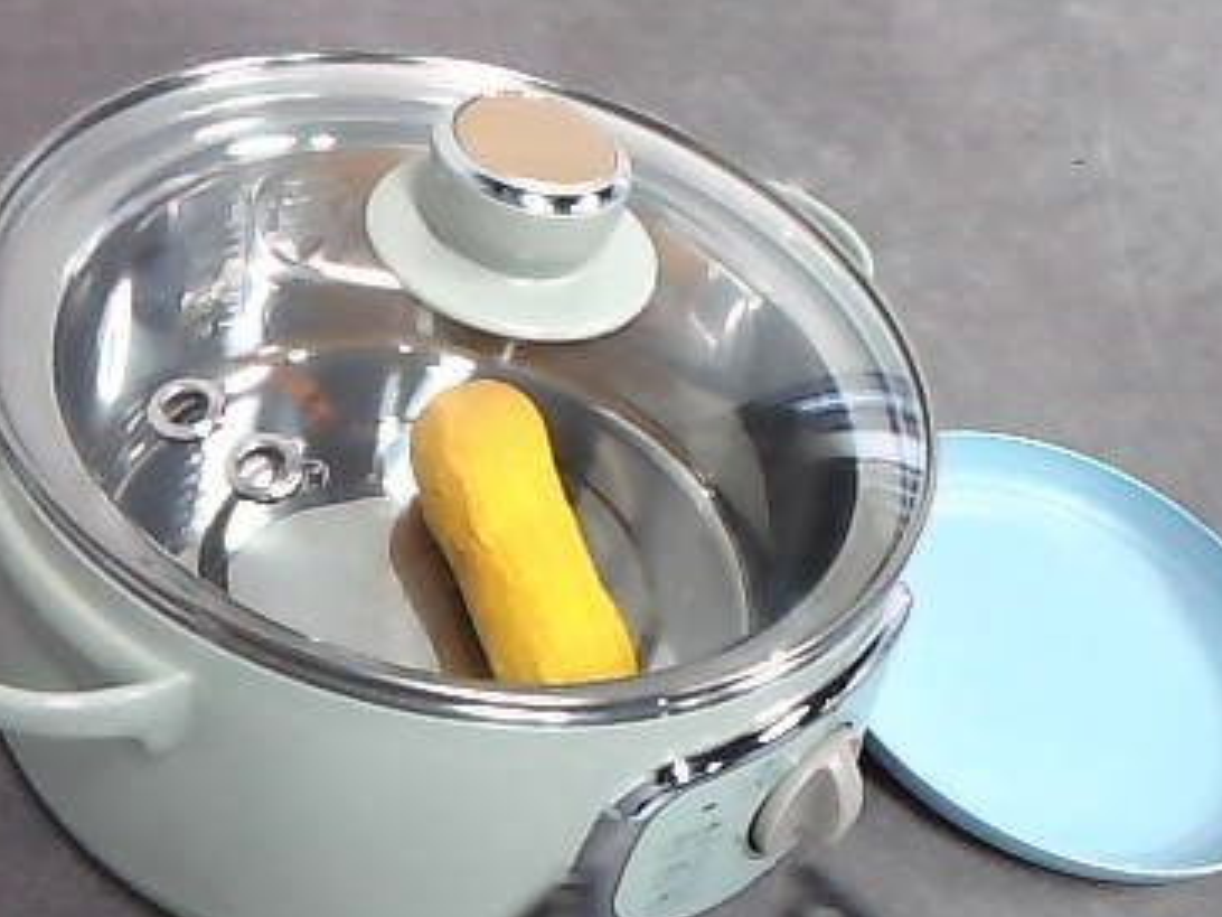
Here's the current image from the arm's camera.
Would you mind estimating how wide the lid knob @ 508,230 is? Measure in mm. No need to be exact.
60
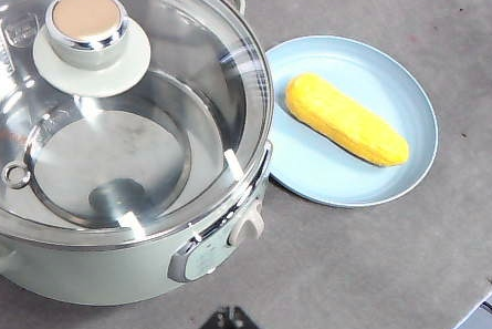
Would you mind estimating how wide the corn is? Measure in mm. No need to be exact.
44
